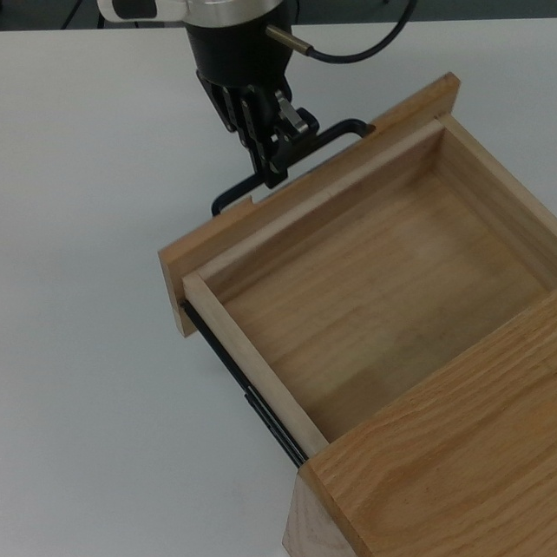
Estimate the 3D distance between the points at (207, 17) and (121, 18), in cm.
6.5
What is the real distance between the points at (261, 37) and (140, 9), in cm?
8.5
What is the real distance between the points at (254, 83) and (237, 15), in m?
0.062
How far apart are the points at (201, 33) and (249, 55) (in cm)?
3.6
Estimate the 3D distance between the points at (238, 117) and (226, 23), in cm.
12.1
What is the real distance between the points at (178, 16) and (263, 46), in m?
0.062
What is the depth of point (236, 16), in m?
0.509
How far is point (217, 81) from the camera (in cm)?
56.4
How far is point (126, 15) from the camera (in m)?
0.528
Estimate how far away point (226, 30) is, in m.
0.537
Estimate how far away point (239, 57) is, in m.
0.542
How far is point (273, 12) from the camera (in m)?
0.540
